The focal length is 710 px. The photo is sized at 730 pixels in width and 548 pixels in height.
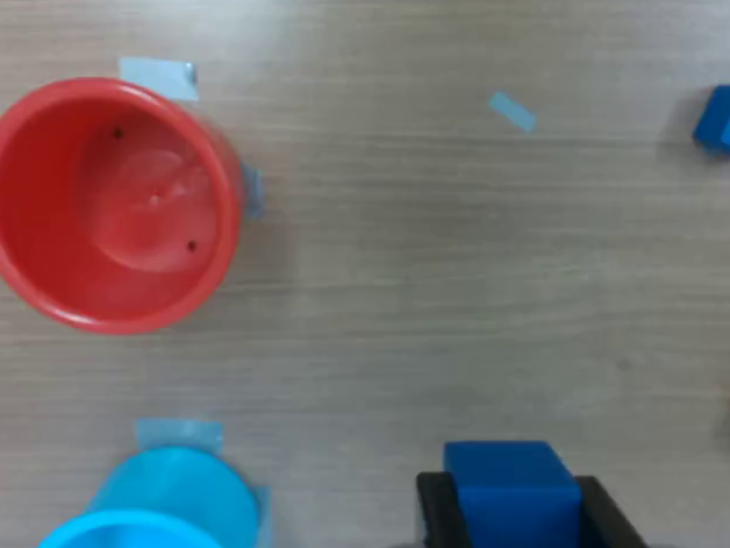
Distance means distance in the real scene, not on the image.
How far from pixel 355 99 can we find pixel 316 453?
179 mm

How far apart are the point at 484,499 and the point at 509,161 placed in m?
0.212

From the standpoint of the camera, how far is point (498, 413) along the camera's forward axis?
1.193ft

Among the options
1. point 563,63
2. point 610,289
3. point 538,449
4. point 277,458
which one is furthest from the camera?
point 277,458

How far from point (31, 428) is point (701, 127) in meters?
0.354

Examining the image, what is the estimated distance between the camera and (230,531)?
31.7 centimetres

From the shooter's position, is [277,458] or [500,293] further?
[277,458]

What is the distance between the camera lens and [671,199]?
336 millimetres

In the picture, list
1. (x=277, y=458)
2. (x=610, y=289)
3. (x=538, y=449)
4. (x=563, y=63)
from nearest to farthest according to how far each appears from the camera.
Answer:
(x=538, y=449) < (x=563, y=63) < (x=610, y=289) < (x=277, y=458)

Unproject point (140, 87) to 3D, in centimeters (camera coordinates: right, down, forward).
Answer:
(-7.9, -6.5, 25.2)

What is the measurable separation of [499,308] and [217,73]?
0.172 meters

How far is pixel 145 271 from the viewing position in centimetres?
33.5

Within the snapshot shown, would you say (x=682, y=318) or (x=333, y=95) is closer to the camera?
(x=333, y=95)

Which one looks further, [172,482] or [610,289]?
[610,289]

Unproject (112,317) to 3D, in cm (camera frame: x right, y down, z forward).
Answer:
(-9.8, 1.7, 27.6)

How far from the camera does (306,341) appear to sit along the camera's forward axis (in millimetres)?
353

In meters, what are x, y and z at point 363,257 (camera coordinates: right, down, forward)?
(-0.001, -0.008, 0.342)

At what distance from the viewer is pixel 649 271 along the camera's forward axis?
1.130ft

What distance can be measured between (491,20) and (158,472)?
255 millimetres

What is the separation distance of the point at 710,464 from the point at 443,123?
0.225 metres

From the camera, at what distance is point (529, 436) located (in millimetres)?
367

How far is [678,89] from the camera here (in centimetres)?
32.3

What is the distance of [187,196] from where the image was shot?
1.075ft
